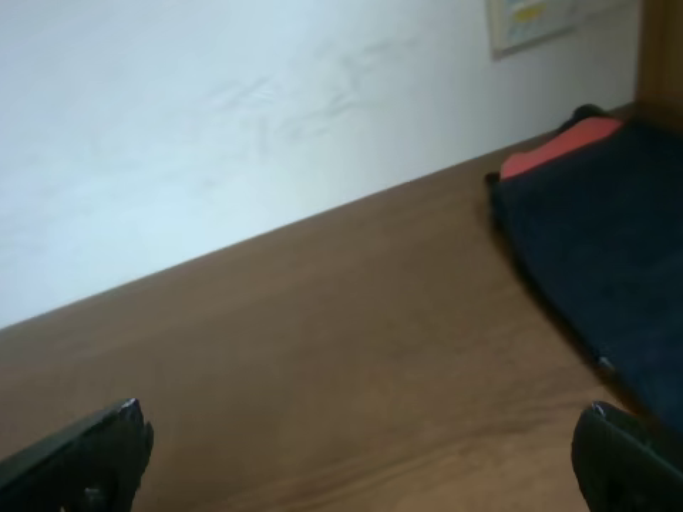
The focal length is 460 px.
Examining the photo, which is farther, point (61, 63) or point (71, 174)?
point (71, 174)

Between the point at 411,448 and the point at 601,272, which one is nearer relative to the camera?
the point at 411,448

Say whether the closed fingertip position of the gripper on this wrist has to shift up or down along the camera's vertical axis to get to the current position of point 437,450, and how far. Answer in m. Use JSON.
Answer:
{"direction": "down", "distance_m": 0.108}

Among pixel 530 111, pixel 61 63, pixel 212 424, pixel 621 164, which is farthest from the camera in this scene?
pixel 530 111

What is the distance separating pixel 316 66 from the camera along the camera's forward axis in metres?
0.573

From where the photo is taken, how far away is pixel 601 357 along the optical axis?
1.104 ft

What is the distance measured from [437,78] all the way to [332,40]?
149mm

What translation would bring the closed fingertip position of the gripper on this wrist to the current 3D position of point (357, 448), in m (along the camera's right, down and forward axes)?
(0.009, 0.114, 0.262)

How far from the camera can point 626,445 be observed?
0.247 ft

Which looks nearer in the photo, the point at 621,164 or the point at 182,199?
the point at 621,164

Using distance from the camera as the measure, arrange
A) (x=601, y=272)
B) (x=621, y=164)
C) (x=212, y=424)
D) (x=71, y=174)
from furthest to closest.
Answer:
(x=71, y=174) > (x=621, y=164) > (x=212, y=424) > (x=601, y=272)

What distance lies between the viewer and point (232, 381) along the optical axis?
456 millimetres

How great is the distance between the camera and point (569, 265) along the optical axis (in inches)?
16.21

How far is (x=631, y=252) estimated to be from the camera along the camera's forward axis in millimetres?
398

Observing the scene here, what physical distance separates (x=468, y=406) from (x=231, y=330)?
10.94 inches

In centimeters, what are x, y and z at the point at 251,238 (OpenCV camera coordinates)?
(-13.0, -2.6, 67.6)

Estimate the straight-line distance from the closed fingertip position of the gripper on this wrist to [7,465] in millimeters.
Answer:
58

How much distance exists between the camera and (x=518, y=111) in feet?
2.148

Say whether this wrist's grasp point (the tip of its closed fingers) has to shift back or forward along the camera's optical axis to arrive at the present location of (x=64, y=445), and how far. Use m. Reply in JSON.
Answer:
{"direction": "back", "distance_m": 0.023}

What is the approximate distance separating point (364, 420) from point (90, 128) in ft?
1.540

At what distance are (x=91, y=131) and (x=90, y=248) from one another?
0.164m

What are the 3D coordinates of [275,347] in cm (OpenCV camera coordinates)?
(-6.7, 9.4, 47.7)

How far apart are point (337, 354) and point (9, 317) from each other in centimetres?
52.0

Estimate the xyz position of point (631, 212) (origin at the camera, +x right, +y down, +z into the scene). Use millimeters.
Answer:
(280, -42, 432)

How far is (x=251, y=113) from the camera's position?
0.588 meters

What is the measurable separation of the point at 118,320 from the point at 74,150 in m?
0.218

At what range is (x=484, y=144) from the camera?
67.1cm
